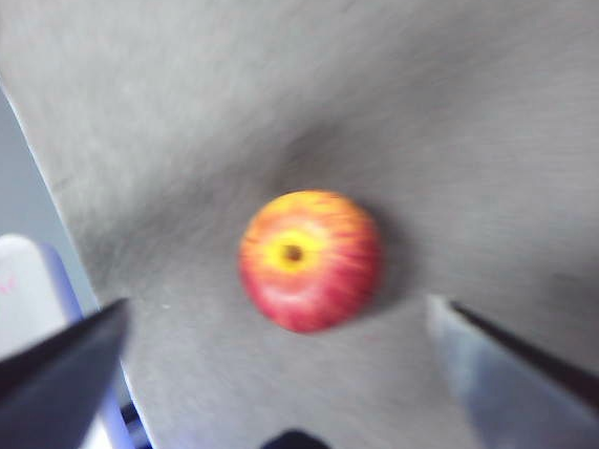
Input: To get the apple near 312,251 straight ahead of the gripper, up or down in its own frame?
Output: Down
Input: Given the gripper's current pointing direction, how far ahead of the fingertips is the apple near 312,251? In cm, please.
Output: 9.5 cm
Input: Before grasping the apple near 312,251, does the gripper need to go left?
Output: No
